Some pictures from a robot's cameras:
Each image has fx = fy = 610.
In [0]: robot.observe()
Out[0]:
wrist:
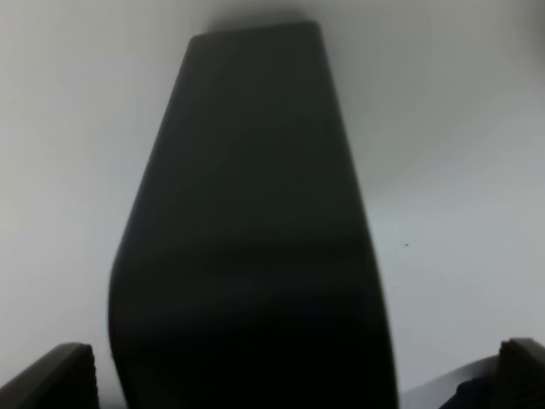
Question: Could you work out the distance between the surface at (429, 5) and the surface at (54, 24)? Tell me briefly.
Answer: Looks like 0.102 metres.

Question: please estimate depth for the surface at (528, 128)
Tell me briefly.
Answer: Estimated at 0.185 metres.

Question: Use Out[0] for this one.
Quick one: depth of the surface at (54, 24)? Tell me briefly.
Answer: Estimated at 0.169 metres.

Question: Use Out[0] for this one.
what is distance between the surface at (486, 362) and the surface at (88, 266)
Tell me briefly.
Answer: Looks like 0.160 metres.

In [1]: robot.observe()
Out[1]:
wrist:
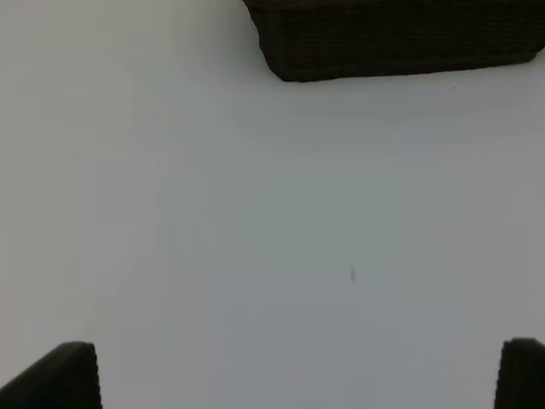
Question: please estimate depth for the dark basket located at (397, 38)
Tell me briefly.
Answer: 0.482 metres from the camera.

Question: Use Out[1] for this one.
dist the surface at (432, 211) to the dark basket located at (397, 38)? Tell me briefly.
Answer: About 0.141 metres.

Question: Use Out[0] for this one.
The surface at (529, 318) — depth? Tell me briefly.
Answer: 0.231 metres or so.

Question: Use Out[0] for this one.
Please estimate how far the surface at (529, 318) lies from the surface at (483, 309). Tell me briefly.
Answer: Close to 0.019 metres.

